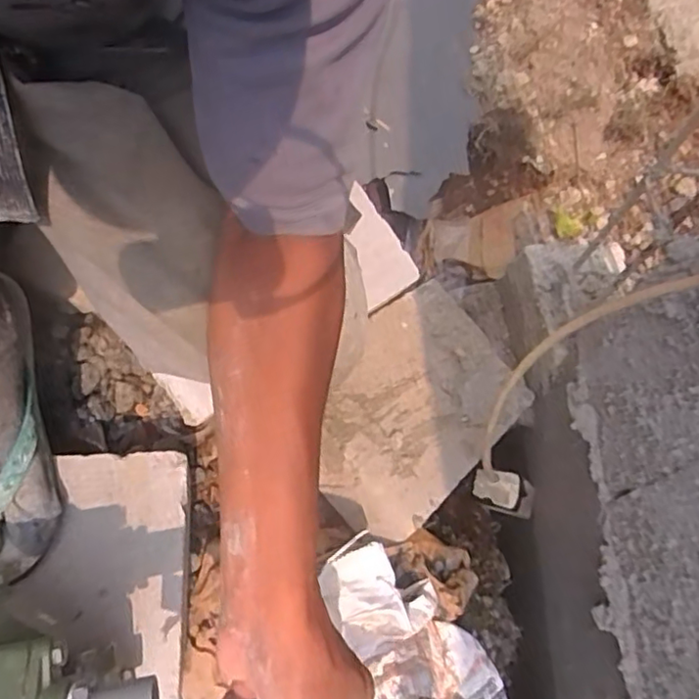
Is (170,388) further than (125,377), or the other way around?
(125,377)

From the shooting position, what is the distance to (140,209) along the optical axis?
0.397m

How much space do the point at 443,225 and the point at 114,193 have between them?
0.605 metres

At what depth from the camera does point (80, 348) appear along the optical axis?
64.1 cm

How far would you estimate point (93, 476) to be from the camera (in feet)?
1.672

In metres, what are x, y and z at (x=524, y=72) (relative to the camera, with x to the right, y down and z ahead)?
(0.250, -0.398, 0.867)

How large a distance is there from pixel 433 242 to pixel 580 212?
0.710ft

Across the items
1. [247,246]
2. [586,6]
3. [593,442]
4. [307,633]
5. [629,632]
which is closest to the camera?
[307,633]

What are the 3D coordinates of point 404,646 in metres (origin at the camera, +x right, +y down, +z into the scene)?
(0.045, 0.245, 0.529)

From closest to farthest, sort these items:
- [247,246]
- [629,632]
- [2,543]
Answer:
[247,246], [2,543], [629,632]

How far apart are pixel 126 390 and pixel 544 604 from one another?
1.758 feet

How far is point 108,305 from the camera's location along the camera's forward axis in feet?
1.516

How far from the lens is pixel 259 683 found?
330 mm

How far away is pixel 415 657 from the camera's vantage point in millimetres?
525

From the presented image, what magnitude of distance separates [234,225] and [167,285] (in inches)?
3.04

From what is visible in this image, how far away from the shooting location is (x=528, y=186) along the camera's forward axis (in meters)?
0.919

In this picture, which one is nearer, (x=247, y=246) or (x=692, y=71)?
(x=247, y=246)

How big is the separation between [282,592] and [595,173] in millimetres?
780

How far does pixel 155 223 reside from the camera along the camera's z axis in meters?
0.407

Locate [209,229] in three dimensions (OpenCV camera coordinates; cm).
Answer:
(-9.8, -8.5, 42.1)

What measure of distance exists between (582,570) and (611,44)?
69.5 centimetres

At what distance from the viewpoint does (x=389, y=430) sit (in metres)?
0.621
